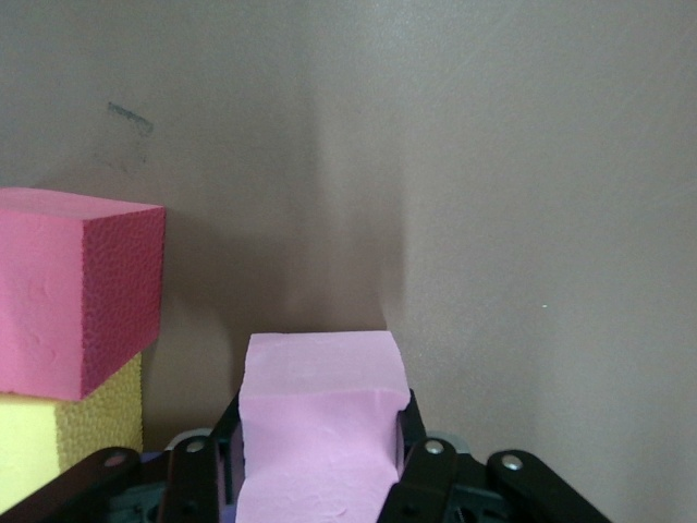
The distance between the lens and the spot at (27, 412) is 13.1 cm.
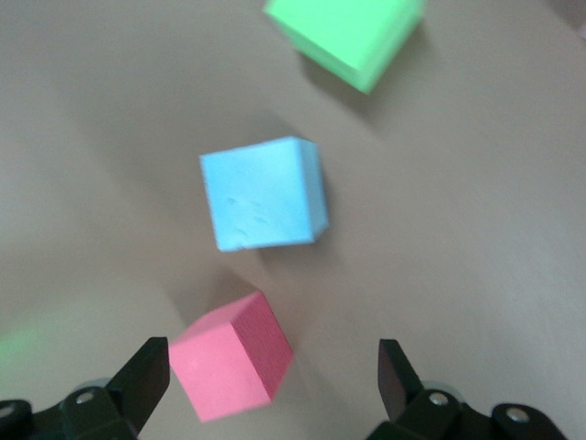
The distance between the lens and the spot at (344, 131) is 25.0 cm.
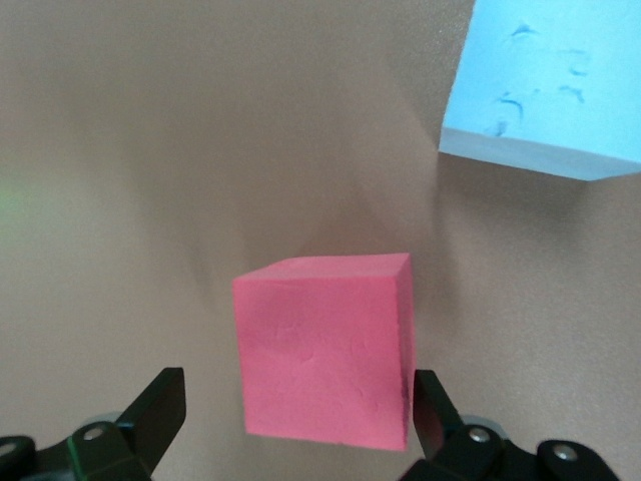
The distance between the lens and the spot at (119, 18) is 21.1 cm.
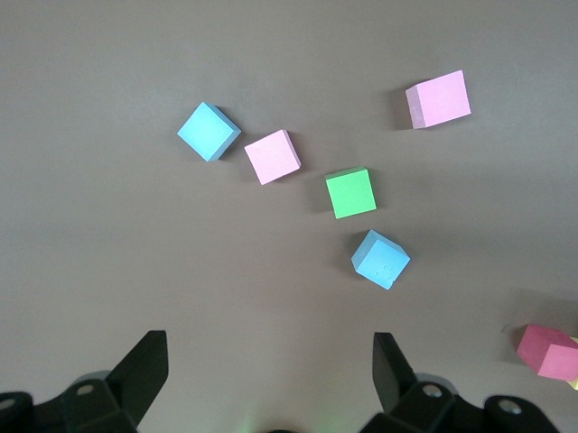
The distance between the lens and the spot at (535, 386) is 63.1 cm.
